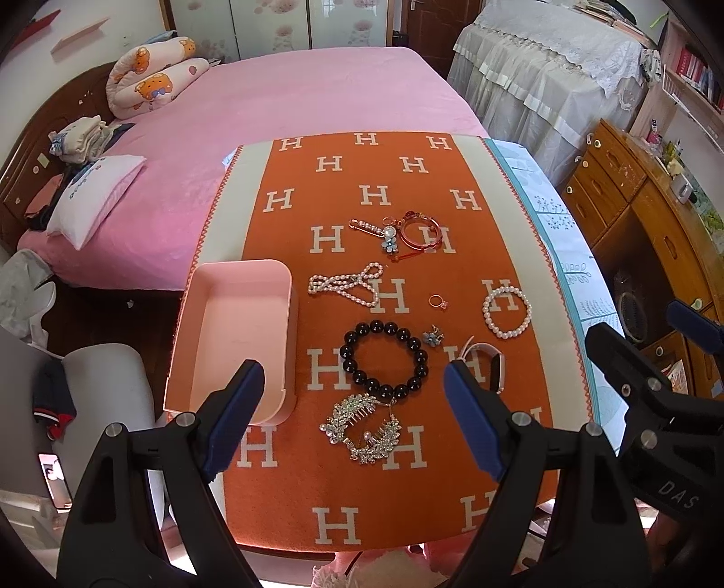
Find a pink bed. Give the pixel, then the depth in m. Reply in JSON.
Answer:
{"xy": [281, 118], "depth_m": 0.829}

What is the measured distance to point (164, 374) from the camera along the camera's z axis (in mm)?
912

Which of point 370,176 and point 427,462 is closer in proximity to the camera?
point 427,462

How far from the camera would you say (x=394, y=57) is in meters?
1.285

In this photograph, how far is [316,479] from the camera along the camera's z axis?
22.9 centimetres

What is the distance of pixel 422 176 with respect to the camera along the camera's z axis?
450 millimetres

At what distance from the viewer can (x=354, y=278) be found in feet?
1.127

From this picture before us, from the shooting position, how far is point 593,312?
0.315 meters

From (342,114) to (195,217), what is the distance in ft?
1.929

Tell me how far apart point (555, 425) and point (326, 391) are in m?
0.284

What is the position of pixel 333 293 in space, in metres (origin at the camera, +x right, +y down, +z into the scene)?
(-0.026, 0.011, 0.336)

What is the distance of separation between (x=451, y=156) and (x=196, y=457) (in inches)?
22.49

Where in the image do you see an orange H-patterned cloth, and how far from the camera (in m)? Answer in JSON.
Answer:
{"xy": [453, 471], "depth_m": 0.230}

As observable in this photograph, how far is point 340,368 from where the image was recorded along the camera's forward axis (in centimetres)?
29.1

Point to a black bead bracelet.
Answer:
(386, 358)

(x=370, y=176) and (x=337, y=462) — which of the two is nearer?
(x=337, y=462)

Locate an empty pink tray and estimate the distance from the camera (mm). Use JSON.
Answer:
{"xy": [226, 332], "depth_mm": 309}

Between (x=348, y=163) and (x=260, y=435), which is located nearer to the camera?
(x=260, y=435)

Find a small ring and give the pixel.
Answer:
(438, 302)

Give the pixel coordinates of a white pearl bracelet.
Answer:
(506,312)

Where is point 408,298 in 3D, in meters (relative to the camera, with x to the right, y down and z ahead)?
(0.064, 0.017, 0.332)

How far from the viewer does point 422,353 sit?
0.941 feet

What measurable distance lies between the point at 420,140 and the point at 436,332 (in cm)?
41.3
